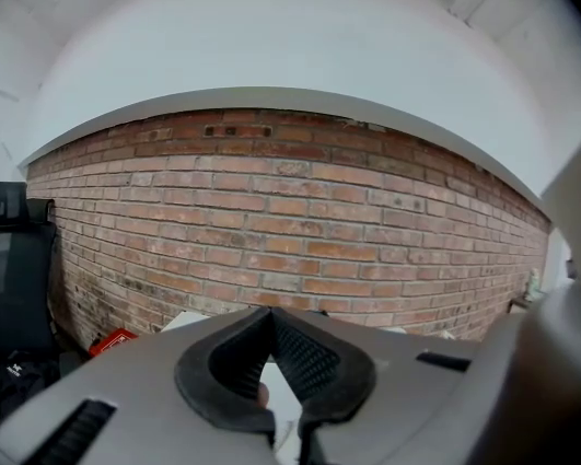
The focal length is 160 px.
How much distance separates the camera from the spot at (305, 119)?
468 mm.
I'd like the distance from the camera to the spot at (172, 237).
471 mm.
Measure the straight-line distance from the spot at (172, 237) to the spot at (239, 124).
443 mm.
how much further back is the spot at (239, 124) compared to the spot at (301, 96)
97 mm.
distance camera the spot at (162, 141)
445 mm.
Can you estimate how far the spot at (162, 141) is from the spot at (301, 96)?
504 mm.
